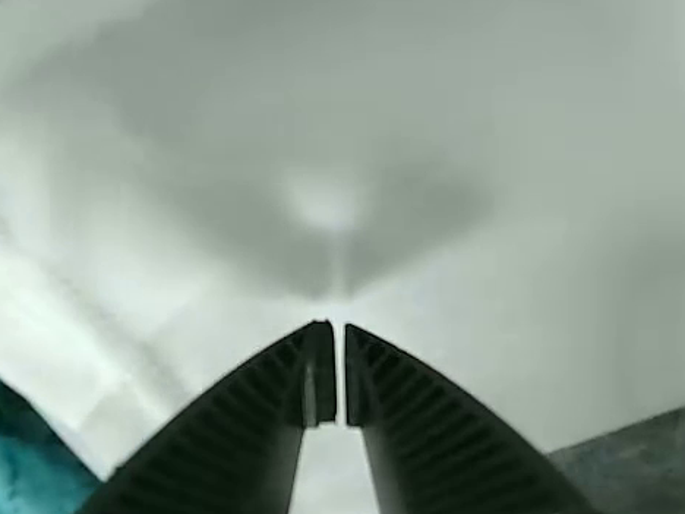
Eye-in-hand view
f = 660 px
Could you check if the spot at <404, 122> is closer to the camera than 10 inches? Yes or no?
yes

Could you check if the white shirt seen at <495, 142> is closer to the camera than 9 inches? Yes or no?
yes

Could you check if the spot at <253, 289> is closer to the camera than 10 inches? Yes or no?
yes

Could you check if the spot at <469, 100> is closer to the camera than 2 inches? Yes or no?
no

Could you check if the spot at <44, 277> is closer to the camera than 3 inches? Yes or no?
no

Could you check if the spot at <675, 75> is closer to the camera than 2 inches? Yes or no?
no

